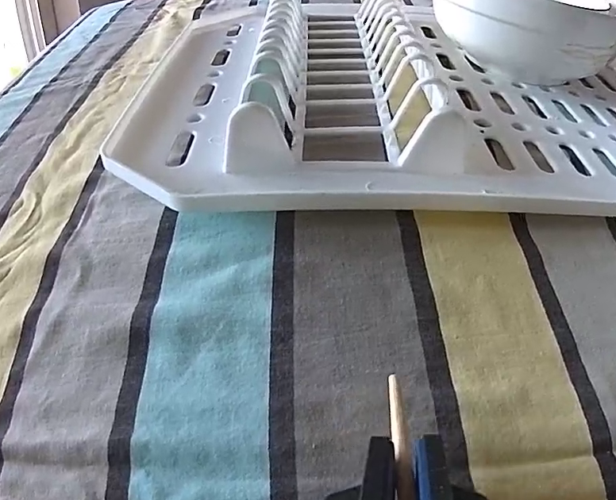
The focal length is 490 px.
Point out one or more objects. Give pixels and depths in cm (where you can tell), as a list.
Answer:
- wooden chopstick (396, 431)
- white drying rack (332, 195): 19.2 cm
- striped tablecloth (218, 334): 16.5 cm
- bowl (529, 24): 24.8 cm

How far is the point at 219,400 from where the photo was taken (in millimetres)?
146

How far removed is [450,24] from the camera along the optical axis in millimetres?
295

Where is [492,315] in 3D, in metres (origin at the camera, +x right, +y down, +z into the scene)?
(0.067, 0.023, 0.167)

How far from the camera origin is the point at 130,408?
145 mm

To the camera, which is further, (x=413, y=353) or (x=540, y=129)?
(x=540, y=129)

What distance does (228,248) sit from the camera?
0.195 metres

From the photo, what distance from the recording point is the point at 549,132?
253mm

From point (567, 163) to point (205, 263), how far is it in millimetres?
186

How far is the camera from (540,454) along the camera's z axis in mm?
127

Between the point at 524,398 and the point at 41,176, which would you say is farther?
the point at 41,176

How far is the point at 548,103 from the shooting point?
285mm

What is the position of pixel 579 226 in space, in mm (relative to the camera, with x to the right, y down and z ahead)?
(124, -14, 203)

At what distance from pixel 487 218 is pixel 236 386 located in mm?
129

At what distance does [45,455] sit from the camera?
5.21 inches

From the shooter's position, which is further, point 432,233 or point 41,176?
point 41,176

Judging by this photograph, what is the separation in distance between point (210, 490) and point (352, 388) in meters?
0.054

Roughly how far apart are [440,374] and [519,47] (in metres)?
0.224
